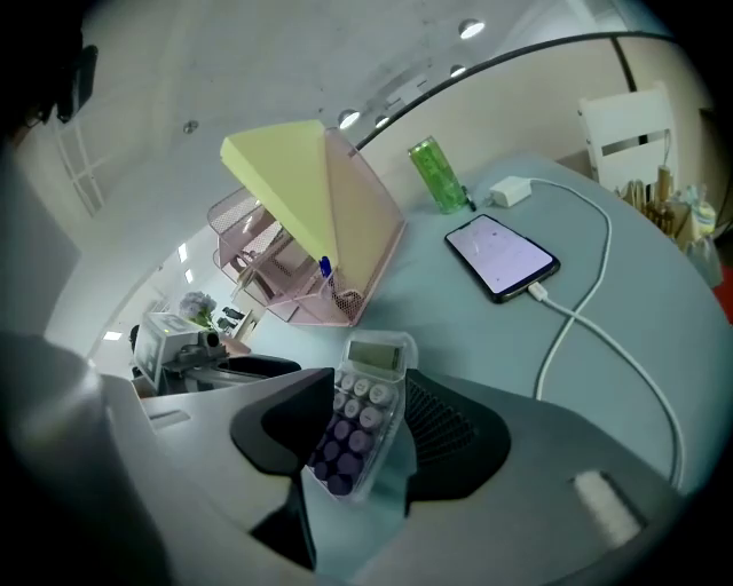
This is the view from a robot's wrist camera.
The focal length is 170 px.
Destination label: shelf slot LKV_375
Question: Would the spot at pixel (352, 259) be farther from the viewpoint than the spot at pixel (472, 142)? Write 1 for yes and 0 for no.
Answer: 0

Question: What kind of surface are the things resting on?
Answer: They are resting on a light blue-green tabletop.

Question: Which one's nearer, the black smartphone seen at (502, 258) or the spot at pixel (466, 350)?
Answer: the spot at pixel (466, 350)

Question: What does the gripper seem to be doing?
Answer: Picking up or placing a calculator

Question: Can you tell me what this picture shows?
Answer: A wide-angle view from a gripper shows its black-tipped jaws around a calculator on a table, with a charging phone, a green can and a pink mesh desk organizer nearby.

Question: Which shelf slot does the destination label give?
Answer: LKV_375

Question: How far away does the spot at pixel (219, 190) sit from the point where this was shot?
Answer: Somewhere near 2.125 metres.

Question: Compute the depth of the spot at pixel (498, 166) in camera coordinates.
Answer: About 0.326 metres from the camera.

